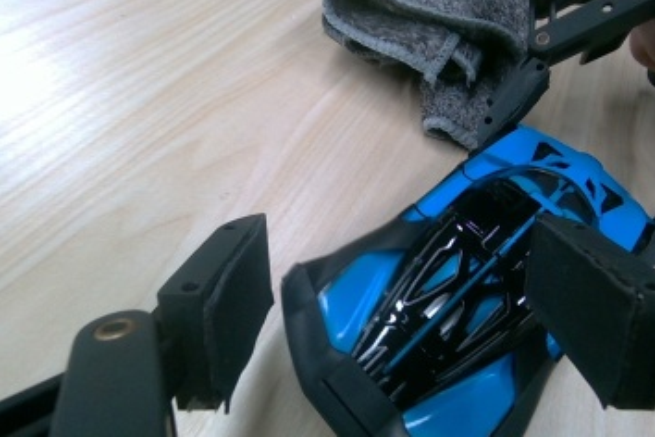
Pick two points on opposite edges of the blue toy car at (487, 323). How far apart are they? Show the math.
Physical span ≈ 6.2 cm
Endpoints: (413, 204), (536, 400)
Apparent span = sqrt((536 - 413)^2 + (400 - 204)^2) = 231 px
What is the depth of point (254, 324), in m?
0.085
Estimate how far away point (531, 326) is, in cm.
9.6
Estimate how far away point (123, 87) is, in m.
0.176
